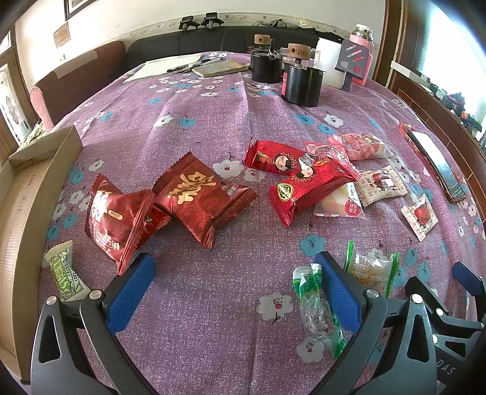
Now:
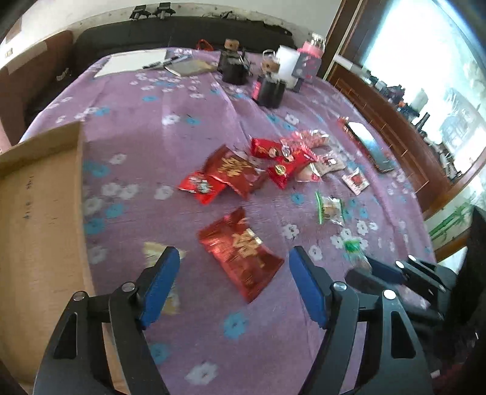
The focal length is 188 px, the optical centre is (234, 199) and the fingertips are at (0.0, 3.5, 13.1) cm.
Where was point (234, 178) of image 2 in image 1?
[184, 207]
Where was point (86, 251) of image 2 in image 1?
[39, 254]
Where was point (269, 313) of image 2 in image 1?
out of view
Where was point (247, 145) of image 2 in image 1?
[247, 152]
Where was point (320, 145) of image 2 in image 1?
[372, 157]
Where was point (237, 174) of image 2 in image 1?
[190, 200]
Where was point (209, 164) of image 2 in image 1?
[160, 182]
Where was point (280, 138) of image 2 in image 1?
[306, 143]
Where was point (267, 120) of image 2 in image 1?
[293, 119]
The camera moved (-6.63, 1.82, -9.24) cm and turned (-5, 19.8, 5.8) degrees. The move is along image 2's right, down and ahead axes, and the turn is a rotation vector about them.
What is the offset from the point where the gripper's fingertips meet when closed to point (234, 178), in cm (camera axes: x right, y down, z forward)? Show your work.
Same point in image 1: (184, 207)
Lens distortion: small
Corrected for the turn = (184, 207) rotated by (5, -19.8, -5.8) degrees = (105, 200)
Shift in x = 105 - 234 = -129 px
Pixels from centre = 105 - 234 = -129 px
Depth = (focal length * move right - pixels from centre * move ahead) / shift = (188 * (-6.63) - (-129) * (-9.24)) / (-129) = (-1246.44 - 1191.96) / (-129) = -2438.4 / (-129) = 18.9 cm
Right of the camera = (x - centre x) * depth / focal length = (234 - 234) * 18.9 / 188 = 0.0 cm
Down from the camera = (y - centre y) * depth / focal length = (178 - 199) * 18.9 / 188 = -2.1 cm
Offset = (right, down, depth) - fingertips = (0.0, -2.1, 18.9) - (0.0, 3.5, 13.1) = (0.0, -5.6, 5.8) cm
Is that point where the fingertips would close? no
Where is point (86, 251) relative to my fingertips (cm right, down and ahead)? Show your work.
Same point in image 1: (39, 254)
Lens distortion: too large to triangulate
Depth: about 12.9 cm
Right of the camera: about -13.7 cm
Down from the camera: about 4.8 cm
Offset = (right, down, depth) - fingertips = (-13.7, 4.8, 12.9) - (0.0, 3.5, 13.1) = (-13.7, 1.3, -0.2) cm
Is that point where the fingertips would close? no
